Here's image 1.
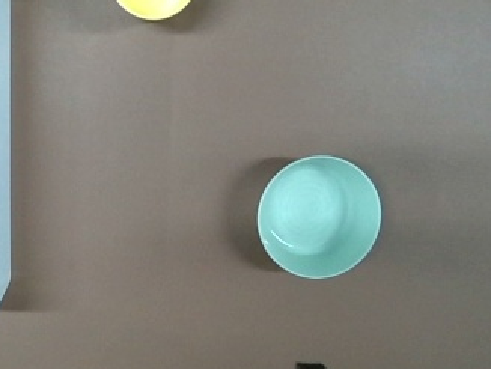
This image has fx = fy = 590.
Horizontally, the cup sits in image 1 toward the right.
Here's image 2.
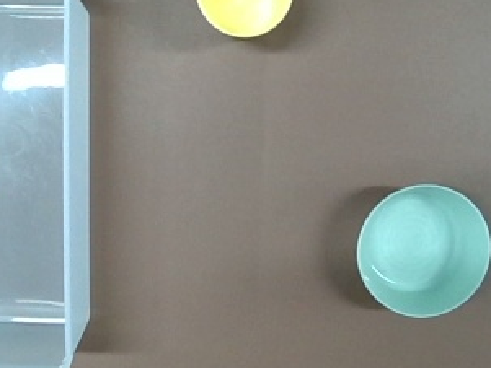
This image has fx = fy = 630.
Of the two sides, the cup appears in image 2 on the right.
